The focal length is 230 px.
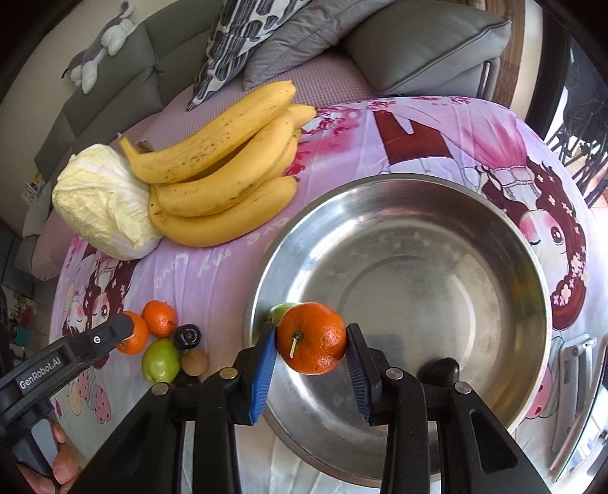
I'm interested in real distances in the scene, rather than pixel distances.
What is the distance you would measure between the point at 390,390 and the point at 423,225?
0.486ft

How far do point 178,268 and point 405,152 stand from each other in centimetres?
27.9

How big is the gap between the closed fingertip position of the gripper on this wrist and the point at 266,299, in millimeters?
52

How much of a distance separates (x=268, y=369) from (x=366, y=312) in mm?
100

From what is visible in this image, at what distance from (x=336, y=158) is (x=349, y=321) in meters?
0.172

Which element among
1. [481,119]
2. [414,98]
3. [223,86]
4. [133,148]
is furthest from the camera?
[223,86]

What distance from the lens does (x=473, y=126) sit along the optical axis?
0.206 metres

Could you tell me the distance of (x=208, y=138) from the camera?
163mm

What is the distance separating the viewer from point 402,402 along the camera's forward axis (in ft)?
0.201

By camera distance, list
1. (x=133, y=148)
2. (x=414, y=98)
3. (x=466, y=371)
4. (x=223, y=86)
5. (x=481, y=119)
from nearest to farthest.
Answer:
1. (x=466, y=371)
2. (x=133, y=148)
3. (x=481, y=119)
4. (x=414, y=98)
5. (x=223, y=86)

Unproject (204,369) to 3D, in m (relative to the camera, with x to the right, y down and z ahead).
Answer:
(-0.092, 0.089, 0.178)

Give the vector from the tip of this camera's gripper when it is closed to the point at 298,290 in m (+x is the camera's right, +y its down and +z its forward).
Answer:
(-0.008, -0.019, 0.053)

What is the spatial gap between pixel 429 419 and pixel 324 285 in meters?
0.131

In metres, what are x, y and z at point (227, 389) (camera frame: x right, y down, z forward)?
(-0.028, 0.042, 0.070)

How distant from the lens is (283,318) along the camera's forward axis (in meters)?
0.111

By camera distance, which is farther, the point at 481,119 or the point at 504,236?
the point at 481,119

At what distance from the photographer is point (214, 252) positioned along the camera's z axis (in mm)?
229

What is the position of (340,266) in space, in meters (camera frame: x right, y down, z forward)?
(0.026, -0.002, 0.186)

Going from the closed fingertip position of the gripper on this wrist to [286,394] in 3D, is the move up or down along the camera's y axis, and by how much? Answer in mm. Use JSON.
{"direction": "down", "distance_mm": 54}

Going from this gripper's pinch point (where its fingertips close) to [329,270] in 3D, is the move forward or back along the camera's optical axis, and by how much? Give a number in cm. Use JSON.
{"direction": "forward", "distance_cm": 5.7}

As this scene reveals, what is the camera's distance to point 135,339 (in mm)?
142

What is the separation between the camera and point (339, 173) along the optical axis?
0.224 m

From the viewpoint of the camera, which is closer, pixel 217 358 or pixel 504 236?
pixel 504 236

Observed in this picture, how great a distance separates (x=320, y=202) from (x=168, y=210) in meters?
0.148

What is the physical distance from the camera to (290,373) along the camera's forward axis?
160 millimetres

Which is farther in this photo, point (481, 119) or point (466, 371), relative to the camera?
point (481, 119)

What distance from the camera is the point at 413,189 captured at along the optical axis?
0.543ft
